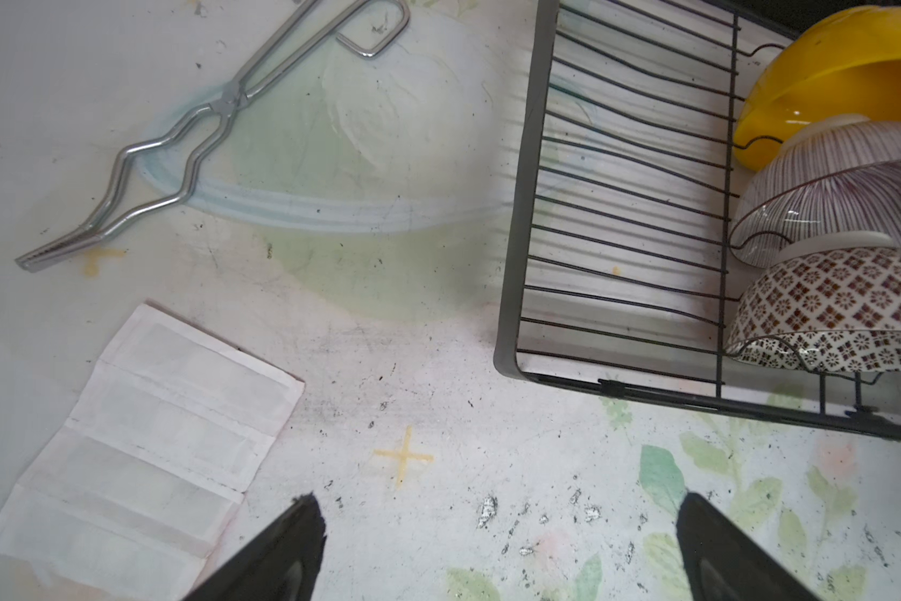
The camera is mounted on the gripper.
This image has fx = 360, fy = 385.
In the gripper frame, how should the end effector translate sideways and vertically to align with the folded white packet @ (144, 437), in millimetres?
Left 177 millimetres, down 45 millimetres.
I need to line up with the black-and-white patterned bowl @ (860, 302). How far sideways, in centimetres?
Right 17.4 centimetres.
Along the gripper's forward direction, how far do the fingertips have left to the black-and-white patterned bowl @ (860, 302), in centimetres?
~9.5 centimetres.
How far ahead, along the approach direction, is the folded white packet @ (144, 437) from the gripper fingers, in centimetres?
~7.6 centimetres.
